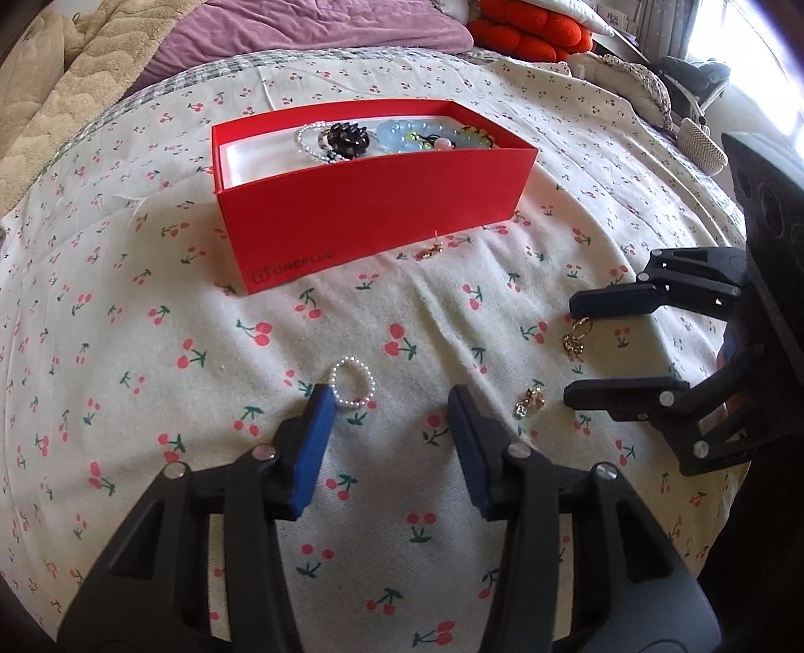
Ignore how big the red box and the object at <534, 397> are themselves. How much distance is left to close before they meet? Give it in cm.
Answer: 9.4
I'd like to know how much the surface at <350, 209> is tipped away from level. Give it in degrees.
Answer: 85
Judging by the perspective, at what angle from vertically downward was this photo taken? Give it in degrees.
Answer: 33
